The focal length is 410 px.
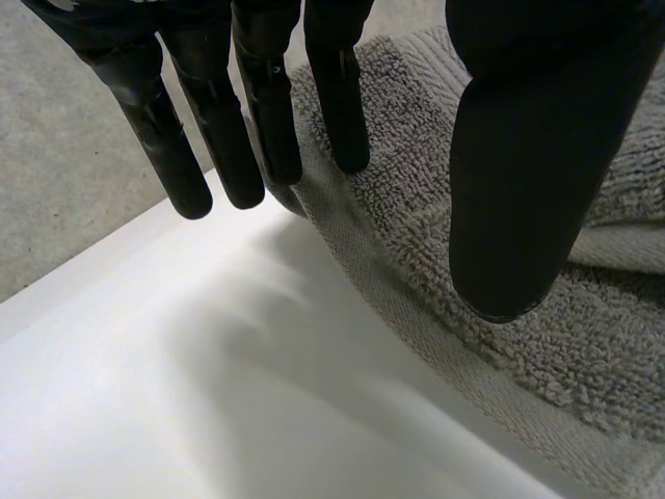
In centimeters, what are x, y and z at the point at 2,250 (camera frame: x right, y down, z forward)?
(-36.6, -0.3, 44.6)

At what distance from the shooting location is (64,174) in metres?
0.47

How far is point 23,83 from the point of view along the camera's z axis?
43.5 centimetres

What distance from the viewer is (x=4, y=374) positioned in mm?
294

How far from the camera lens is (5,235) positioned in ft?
1.46

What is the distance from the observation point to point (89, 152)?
482 mm

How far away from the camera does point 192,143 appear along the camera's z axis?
0.55m

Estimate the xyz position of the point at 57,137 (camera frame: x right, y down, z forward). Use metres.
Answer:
(-0.315, -0.131, 0.461)

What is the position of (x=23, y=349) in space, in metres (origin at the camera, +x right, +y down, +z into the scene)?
(-0.244, 0.076, 0.318)

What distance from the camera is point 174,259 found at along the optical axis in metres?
0.35

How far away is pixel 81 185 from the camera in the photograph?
18.98 inches

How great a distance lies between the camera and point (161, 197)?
53.9 cm
